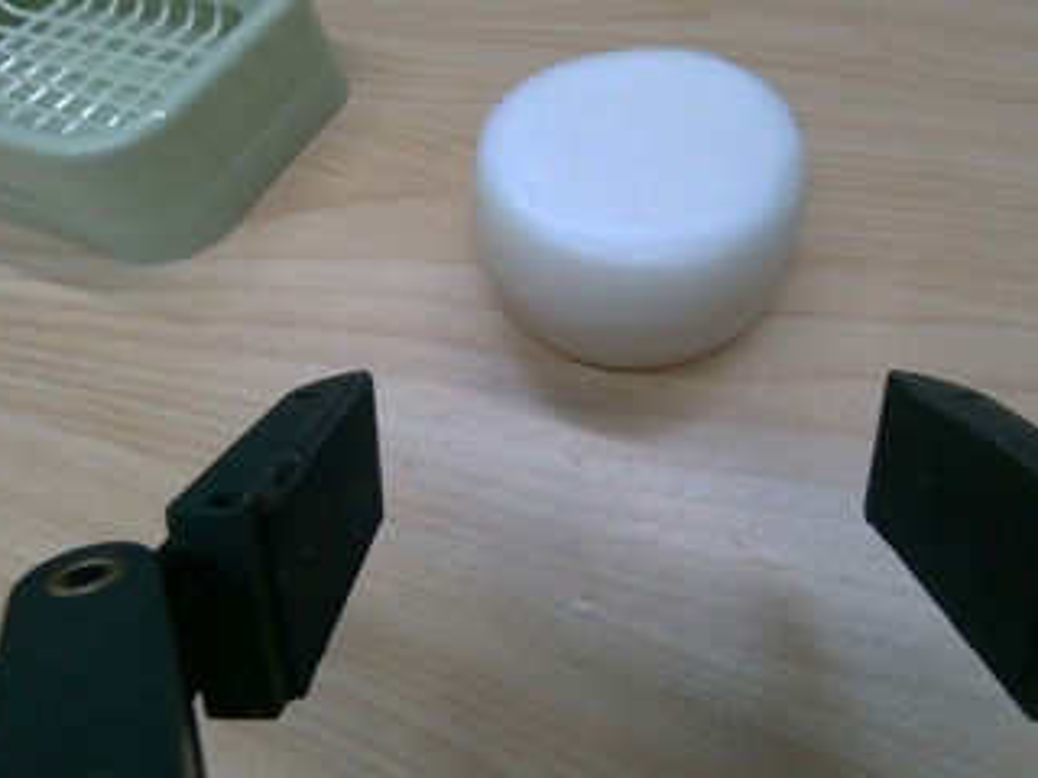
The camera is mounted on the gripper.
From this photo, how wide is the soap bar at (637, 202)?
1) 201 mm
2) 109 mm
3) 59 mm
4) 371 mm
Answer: 3)
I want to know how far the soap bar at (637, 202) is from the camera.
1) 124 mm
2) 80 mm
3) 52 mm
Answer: 1)
